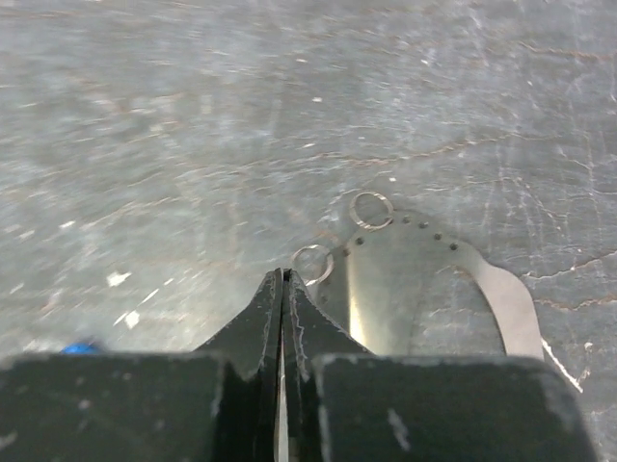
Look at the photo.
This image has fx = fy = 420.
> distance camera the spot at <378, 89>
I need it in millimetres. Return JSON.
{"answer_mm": 239}
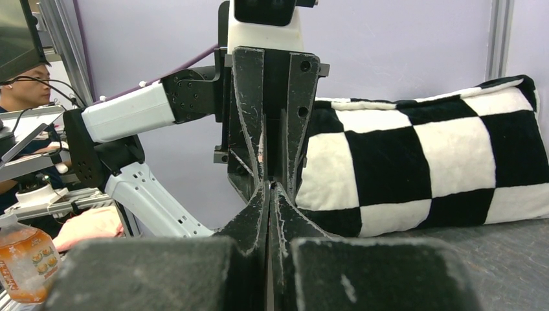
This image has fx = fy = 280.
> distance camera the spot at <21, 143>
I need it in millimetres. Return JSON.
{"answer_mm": 398}
